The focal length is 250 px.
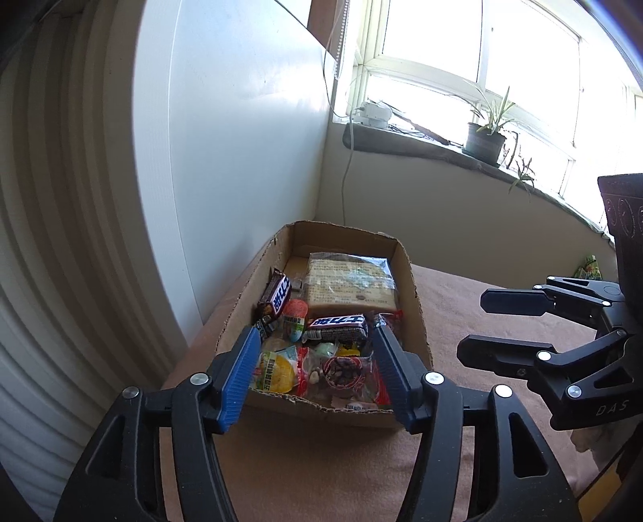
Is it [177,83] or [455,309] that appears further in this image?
[455,309]

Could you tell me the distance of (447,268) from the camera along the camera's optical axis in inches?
31.23

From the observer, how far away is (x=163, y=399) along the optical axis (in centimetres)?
6.5

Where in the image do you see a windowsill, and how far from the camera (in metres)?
(421, 144), 0.619 metres

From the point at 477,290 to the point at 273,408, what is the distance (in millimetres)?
386

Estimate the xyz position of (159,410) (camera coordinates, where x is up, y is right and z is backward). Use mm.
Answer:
(-48, -52, -59)

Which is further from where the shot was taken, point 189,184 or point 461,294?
point 461,294

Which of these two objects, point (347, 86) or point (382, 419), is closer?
point (382, 419)

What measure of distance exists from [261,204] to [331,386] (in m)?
0.28

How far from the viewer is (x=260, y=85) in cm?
24.2

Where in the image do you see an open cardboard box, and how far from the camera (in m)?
(418,304), 0.240 m

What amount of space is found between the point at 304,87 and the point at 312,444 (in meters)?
0.54

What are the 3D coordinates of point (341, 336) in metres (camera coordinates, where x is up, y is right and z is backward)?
(-0.069, 0.025, -0.238)

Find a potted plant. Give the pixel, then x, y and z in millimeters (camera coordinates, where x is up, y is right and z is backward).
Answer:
(484, 135), at (412, 528, -565)

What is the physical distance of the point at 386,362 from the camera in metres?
0.09

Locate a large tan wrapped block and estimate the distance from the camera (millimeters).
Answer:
[347, 284], 287 millimeters

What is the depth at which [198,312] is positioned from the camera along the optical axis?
24.4cm

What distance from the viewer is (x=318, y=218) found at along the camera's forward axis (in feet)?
2.70

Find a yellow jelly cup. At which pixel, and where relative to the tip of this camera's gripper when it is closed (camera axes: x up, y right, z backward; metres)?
[276, 372], offset (-0.057, -0.035, -0.070)

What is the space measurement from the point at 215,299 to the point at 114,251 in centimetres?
14.0

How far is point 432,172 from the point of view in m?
0.65

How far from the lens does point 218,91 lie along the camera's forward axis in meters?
0.18

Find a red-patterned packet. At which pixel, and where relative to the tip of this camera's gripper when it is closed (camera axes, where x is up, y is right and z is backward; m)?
(345,372), offset (-0.054, 0.024, -0.063)
